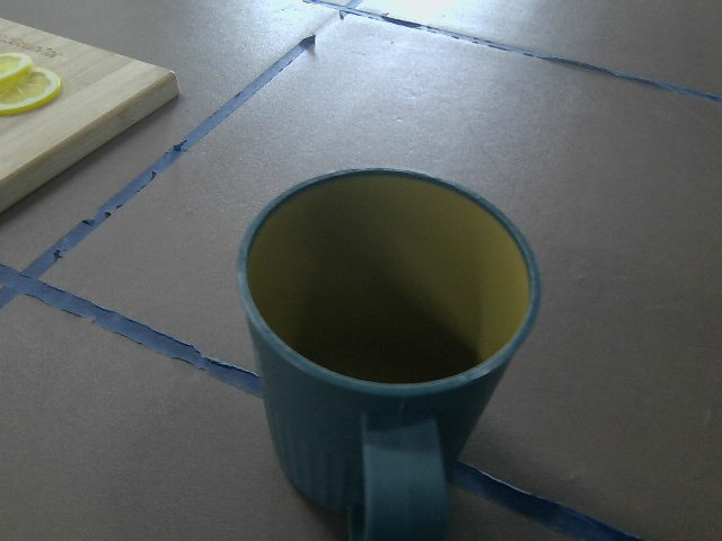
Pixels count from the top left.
- Can you see the cup?
- yes
- What's the range from the camera to the point at (536, 478)?
- 20.2 cm
- From the camera, how far is the point at (195, 178)?
- 31.5 cm
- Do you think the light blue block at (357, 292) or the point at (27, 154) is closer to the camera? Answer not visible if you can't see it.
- not visible
